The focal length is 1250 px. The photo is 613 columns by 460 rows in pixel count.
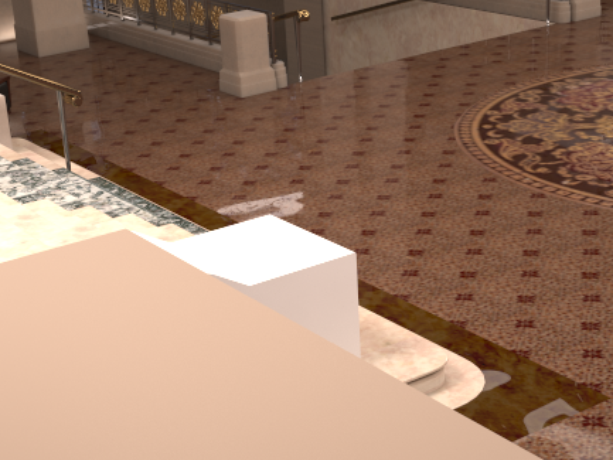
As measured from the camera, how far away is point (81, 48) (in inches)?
626

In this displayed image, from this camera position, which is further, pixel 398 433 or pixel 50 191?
pixel 50 191

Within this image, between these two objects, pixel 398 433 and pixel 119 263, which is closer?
pixel 398 433

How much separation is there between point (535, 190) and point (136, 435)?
5890mm

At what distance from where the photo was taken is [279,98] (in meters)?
13.0

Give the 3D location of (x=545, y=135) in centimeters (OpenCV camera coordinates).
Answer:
(212, -84, 1119)

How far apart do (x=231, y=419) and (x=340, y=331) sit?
2084 millimetres

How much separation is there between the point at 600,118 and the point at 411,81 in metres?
2.39

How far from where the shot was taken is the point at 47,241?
274 inches

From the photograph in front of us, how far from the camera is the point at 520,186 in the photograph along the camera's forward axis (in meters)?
9.91

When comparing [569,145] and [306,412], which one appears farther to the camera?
[569,145]

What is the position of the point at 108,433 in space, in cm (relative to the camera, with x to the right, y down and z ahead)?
(-73, 76, 457)

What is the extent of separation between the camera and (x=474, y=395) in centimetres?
671

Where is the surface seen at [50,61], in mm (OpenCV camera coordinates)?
(-3152, -2065, 15341)

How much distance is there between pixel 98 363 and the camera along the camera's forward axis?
16.9 feet

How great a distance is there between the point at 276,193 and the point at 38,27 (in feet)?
21.7

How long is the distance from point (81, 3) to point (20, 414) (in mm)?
11710

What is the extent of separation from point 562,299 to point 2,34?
429 inches

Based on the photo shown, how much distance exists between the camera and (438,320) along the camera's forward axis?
7641mm

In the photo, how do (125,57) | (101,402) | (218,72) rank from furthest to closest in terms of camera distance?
(125,57) → (218,72) → (101,402)

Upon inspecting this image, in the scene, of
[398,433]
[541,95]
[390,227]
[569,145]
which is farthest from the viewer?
[541,95]

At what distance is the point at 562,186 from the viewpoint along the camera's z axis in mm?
9879

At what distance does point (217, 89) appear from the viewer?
44.2 ft
